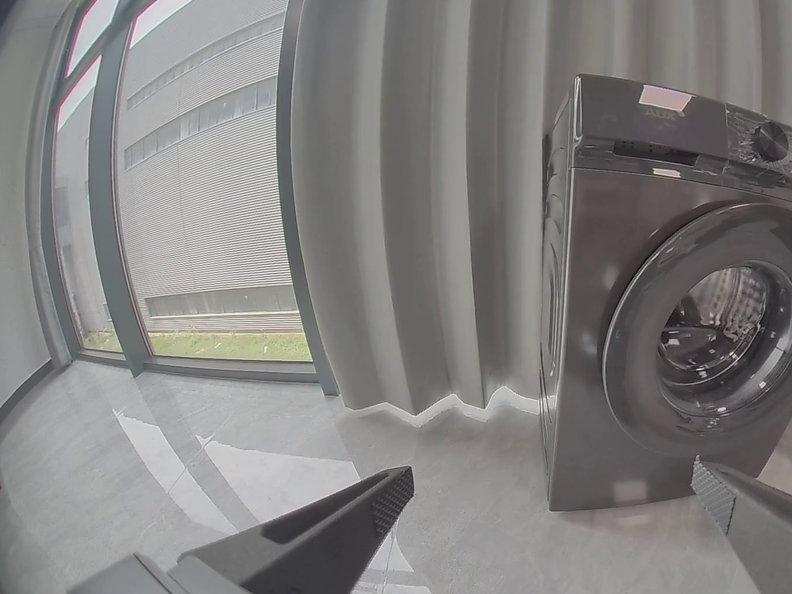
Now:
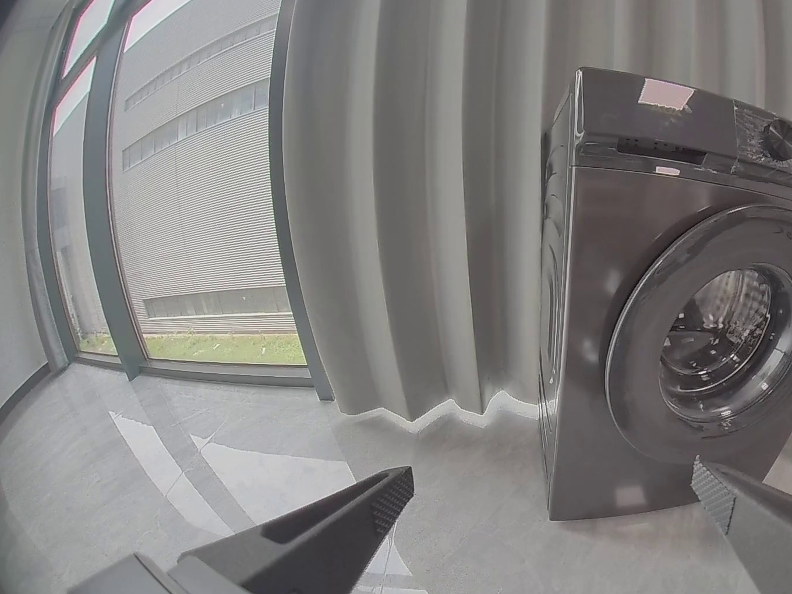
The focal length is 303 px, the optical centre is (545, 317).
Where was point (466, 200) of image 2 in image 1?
[470, 199]
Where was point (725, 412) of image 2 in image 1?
[722, 408]
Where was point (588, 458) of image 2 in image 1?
[587, 448]
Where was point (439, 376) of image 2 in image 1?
[443, 371]
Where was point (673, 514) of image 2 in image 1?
[670, 506]
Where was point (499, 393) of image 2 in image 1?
[501, 388]
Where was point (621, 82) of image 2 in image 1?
[618, 88]
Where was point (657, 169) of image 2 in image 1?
[654, 170]
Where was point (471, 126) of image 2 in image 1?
[475, 128]
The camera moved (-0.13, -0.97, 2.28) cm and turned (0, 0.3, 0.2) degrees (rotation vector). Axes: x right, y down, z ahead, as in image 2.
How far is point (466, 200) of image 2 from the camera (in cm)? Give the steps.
In image 1: (470, 199)
Lens distortion: small
With the camera's turn undone = (470, 199) rotated by (0, -0.3, -0.2) degrees = (468, 199)
Shift in x = 468 - 466 = 2 px, too small to triangulate
Depth by eye ~ 67.1 cm
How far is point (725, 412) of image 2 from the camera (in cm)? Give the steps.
In image 1: (722, 408)
Lens distortion: too large to triangulate
Depth by eye ~ 52.7 cm
